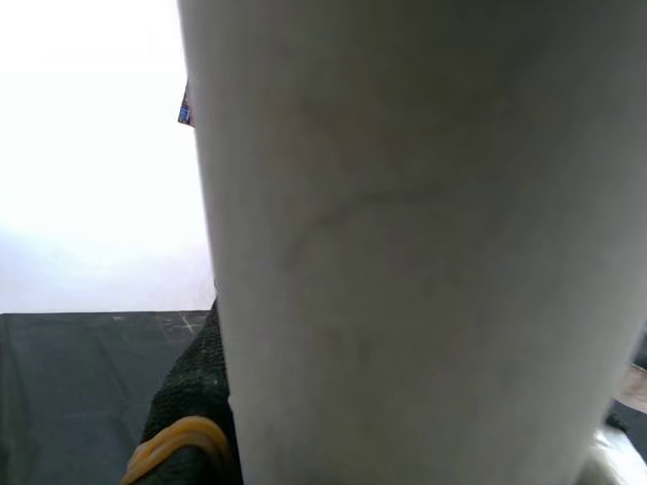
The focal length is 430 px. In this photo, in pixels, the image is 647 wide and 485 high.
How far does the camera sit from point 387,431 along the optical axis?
60 mm

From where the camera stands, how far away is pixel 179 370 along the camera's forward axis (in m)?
0.068

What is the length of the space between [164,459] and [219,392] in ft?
0.038

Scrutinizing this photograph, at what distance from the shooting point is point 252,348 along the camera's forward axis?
0.205 ft

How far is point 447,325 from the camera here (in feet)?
0.174

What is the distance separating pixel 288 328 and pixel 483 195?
3.0cm

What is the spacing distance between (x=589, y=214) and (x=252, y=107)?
0.132 feet

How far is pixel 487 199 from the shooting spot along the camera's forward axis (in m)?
0.047

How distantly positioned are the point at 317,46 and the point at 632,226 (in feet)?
0.137

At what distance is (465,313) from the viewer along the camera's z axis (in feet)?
0.171

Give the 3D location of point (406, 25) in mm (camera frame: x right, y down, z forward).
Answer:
(8, -21, 41)

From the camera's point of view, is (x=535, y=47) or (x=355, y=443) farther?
(x=355, y=443)

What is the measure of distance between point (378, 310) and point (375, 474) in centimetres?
2.8

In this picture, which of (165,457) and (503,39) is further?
(165,457)

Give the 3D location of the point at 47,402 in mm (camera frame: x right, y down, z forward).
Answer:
(-216, 125, 332)

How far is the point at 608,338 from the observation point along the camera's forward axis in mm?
57

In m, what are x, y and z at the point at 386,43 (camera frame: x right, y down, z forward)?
(0.006, -0.020, 0.043)

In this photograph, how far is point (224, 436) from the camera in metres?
0.066

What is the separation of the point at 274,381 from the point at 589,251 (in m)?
0.044

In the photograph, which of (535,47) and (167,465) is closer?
(535,47)

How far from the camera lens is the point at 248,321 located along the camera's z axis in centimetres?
6.1
